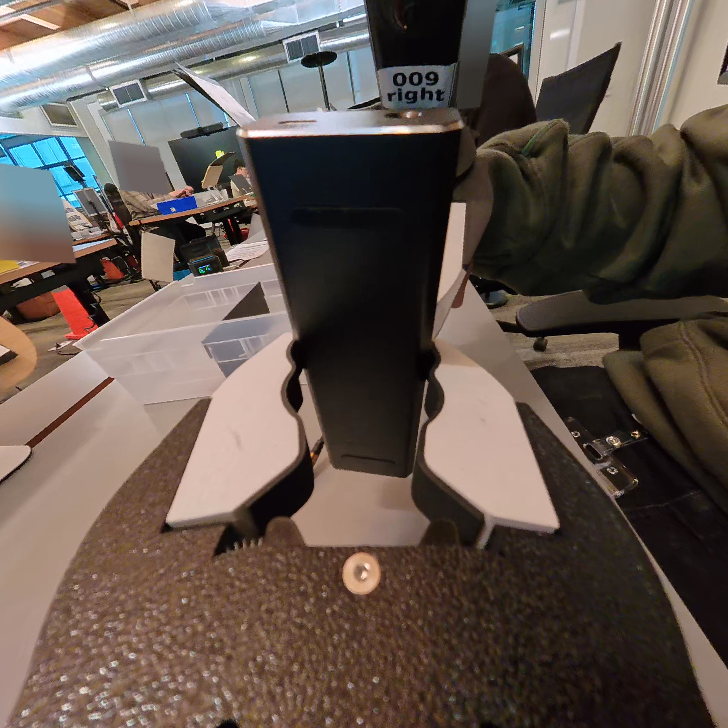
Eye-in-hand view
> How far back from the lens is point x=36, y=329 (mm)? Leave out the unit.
3354
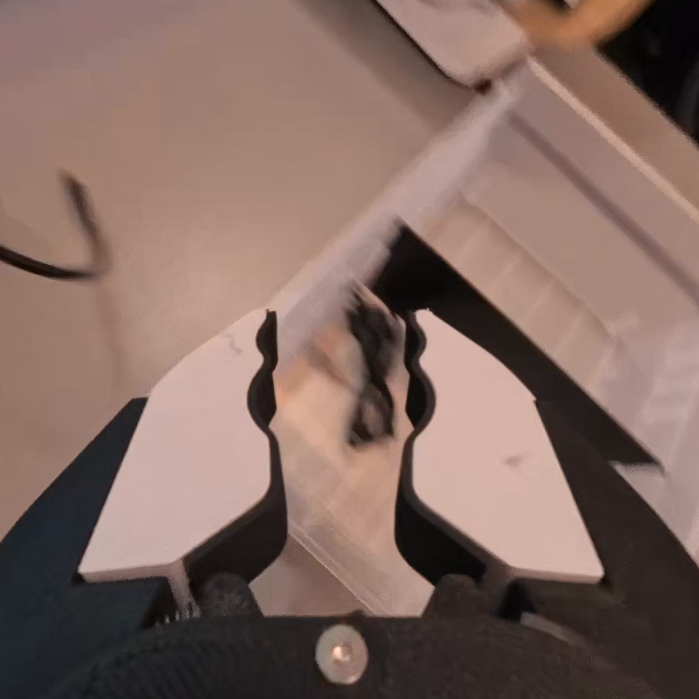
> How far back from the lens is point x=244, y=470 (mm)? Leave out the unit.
77
